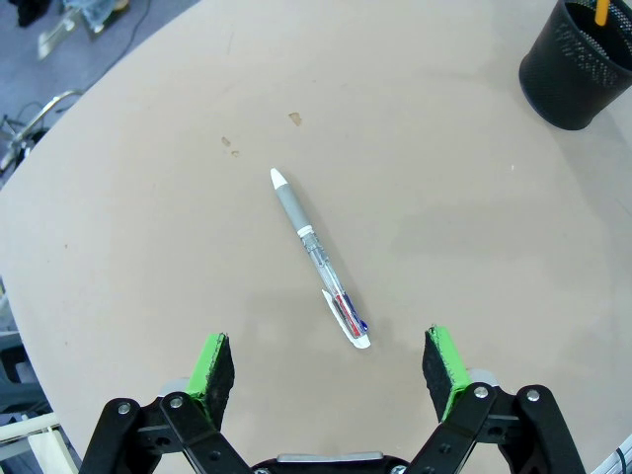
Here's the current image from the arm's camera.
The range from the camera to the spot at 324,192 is 0.25 m.
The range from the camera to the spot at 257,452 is 0.24 m.
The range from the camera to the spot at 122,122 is 0.29 m.
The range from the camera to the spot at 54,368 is 0.27 m.
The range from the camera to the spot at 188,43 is 0.29 m.
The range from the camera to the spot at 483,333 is 0.23 m.
